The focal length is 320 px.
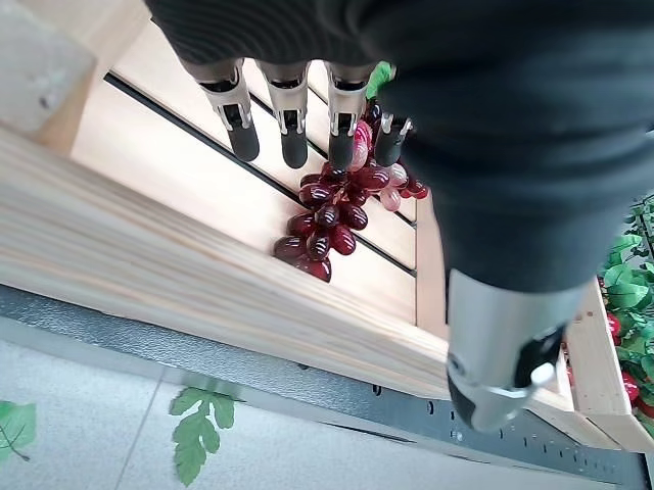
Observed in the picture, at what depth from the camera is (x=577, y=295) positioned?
72 millimetres

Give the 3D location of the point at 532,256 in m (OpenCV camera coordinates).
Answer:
(0.040, -0.001, 0.065)

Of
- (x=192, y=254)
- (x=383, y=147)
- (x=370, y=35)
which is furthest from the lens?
(x=383, y=147)

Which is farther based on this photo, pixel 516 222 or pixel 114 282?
pixel 114 282

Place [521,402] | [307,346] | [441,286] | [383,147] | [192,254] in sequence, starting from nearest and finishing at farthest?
[521,402]
[192,254]
[383,147]
[307,346]
[441,286]

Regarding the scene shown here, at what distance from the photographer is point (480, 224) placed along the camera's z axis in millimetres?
66

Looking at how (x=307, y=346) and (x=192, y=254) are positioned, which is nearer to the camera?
(x=192, y=254)

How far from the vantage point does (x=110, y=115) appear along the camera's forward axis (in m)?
0.22

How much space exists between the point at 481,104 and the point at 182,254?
109mm

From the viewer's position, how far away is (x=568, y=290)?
0.228 ft

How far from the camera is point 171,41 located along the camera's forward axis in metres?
0.09

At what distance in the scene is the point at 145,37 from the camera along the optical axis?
242mm

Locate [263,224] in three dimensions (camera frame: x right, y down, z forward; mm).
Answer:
(-60, -33, 271)

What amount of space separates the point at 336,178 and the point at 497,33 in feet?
0.85

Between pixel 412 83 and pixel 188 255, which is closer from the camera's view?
pixel 412 83

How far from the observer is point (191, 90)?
25.5cm

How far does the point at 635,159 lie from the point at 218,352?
23.8 cm

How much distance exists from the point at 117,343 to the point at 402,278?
0.884 ft

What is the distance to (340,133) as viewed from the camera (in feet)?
0.55

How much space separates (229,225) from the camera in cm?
25.2

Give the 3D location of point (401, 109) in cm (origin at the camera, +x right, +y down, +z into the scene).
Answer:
(1.4, -3.1, 6.5)

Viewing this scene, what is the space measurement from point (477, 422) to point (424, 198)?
1.122ft

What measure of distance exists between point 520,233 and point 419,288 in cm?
31.3
